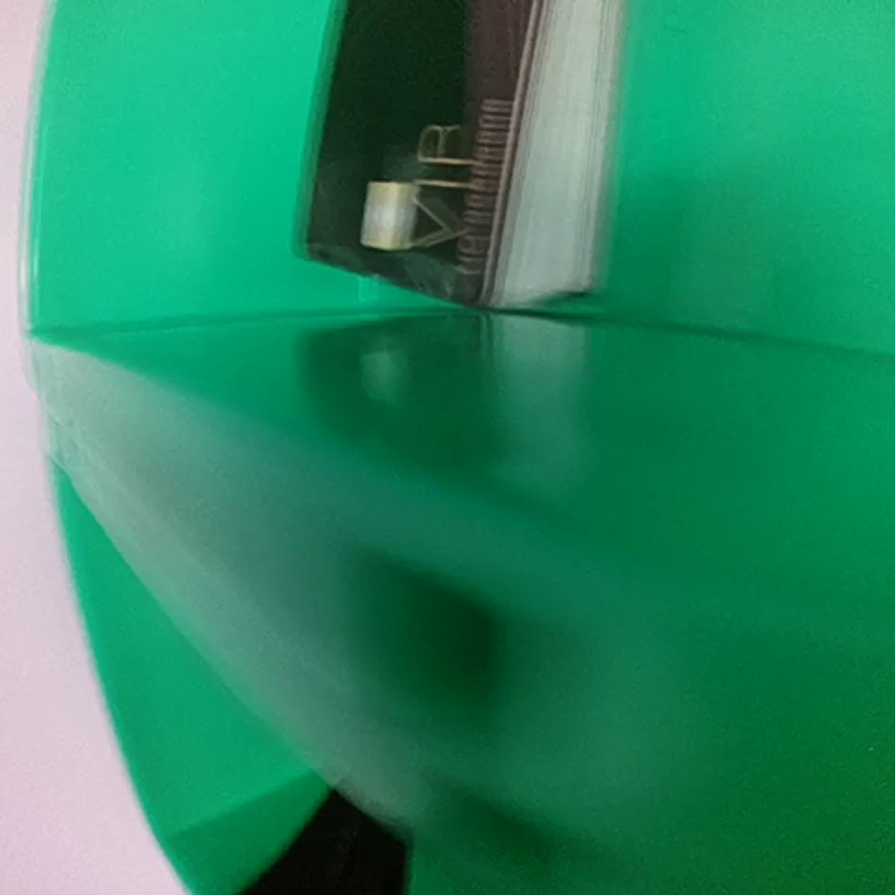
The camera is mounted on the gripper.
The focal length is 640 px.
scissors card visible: 0.
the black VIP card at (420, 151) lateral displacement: Left 1.3cm.
